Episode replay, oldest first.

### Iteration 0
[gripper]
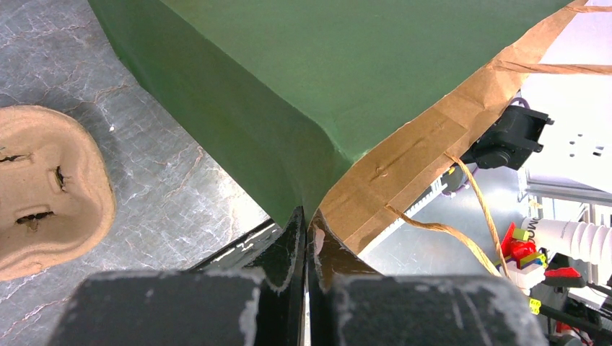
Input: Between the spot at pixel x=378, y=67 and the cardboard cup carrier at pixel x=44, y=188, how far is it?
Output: 26.4 centimetres
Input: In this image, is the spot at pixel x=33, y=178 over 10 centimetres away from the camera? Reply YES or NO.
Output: YES
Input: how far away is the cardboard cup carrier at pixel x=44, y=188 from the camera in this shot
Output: 23.3 centimetres

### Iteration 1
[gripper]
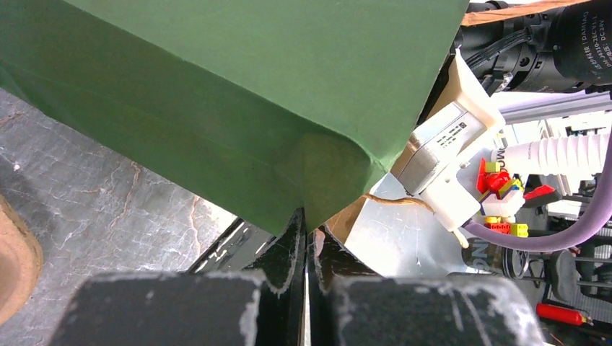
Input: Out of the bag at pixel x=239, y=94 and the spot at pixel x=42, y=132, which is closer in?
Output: The bag at pixel x=239, y=94
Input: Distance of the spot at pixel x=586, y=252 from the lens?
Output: 275.1 centimetres
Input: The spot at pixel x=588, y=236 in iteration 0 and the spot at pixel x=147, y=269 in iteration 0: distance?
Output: 85.1 centimetres
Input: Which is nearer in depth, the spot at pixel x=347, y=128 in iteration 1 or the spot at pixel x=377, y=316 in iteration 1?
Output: The spot at pixel x=377, y=316 in iteration 1

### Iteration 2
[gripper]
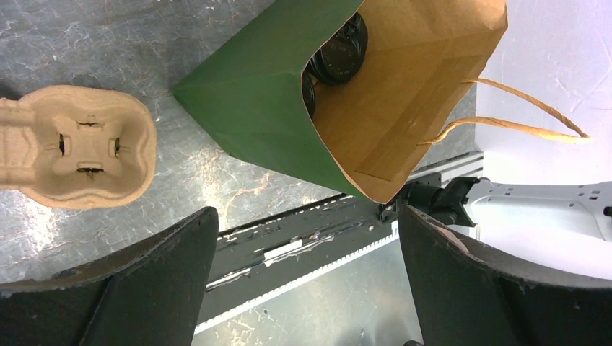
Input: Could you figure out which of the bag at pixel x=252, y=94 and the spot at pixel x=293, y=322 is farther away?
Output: The spot at pixel x=293, y=322
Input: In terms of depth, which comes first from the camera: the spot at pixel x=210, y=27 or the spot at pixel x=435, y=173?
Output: The spot at pixel x=210, y=27
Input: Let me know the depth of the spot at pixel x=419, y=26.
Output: 32.8 centimetres
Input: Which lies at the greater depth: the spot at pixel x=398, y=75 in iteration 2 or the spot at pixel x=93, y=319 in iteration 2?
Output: The spot at pixel x=398, y=75 in iteration 2
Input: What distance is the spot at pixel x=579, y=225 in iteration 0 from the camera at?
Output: 69.7 centimetres

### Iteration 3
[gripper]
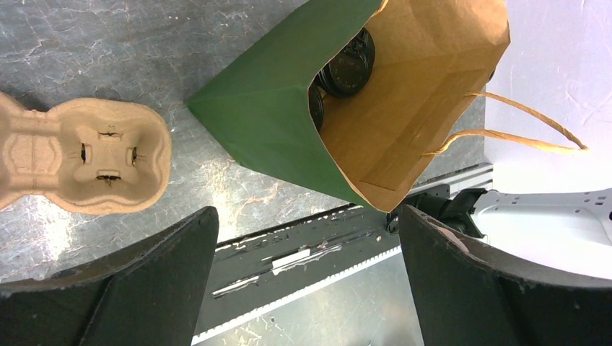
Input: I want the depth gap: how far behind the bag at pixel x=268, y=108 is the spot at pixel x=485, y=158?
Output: 59.3 centimetres
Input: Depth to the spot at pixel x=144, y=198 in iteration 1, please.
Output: 29.2 centimetres
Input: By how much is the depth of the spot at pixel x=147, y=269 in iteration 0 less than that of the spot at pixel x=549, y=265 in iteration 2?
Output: 45.7 centimetres
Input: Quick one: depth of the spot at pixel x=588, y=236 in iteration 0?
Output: 67.3 centimetres
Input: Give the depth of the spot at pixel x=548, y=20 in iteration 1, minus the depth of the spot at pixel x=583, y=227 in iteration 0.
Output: -50.2 centimetres
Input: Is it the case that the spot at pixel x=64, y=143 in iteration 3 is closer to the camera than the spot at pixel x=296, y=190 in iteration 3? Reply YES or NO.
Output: YES
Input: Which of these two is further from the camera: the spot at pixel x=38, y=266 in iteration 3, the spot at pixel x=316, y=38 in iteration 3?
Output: The spot at pixel x=38, y=266 in iteration 3
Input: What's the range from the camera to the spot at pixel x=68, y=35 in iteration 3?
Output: 31.5 centimetres
